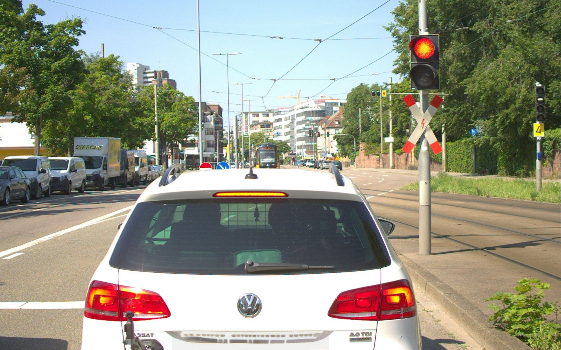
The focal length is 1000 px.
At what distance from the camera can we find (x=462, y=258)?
13454 mm

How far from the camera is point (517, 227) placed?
19.0 metres

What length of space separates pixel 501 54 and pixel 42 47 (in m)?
25.7

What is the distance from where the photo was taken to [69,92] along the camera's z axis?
54.6m

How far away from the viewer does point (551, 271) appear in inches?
476

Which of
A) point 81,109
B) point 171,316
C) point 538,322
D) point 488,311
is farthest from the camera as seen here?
point 81,109

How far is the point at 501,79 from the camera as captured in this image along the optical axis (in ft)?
172

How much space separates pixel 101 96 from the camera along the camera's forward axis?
2599 inches

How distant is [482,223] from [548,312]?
41.5 feet

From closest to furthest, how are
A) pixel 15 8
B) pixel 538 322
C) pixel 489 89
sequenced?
1. pixel 538 322
2. pixel 15 8
3. pixel 489 89

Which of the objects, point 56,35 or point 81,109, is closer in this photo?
point 56,35

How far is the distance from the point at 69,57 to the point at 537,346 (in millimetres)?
51125

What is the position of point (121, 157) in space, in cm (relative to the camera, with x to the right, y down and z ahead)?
(-951, -86, 6041)

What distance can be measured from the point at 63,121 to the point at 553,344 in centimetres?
5843

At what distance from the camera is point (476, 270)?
12015 millimetres

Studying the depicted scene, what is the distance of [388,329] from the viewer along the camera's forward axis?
4496 mm

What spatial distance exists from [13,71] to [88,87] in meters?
19.7

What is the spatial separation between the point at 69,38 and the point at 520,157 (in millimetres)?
26738

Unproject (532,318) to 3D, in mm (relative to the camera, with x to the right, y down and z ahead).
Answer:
(1940, 1120, 7657)

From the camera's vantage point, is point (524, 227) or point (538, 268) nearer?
point (538, 268)

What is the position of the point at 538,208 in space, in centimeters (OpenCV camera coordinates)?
(665, 96, 2563)

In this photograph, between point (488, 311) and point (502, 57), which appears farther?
point (502, 57)

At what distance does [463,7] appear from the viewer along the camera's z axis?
182 ft
